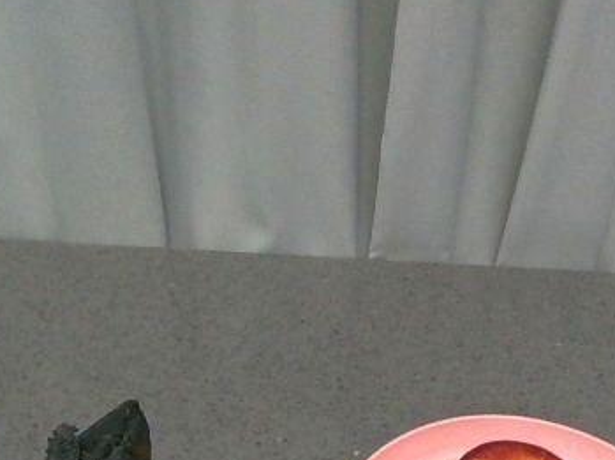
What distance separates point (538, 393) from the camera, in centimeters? Point (538, 393) appears at a camera distance of 52.2cm.
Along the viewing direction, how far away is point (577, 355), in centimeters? Point (577, 355) lies at roughly 56.5cm from the camera.
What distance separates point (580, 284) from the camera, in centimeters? From where the picture was taken, point (580, 284) is about 66.0cm away.
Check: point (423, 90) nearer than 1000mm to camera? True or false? True
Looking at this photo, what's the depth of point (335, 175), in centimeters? From the lens, point (335, 175) is about 65.9cm away.
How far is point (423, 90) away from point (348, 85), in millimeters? The distance of point (423, 90) from point (348, 85) is about 66mm.
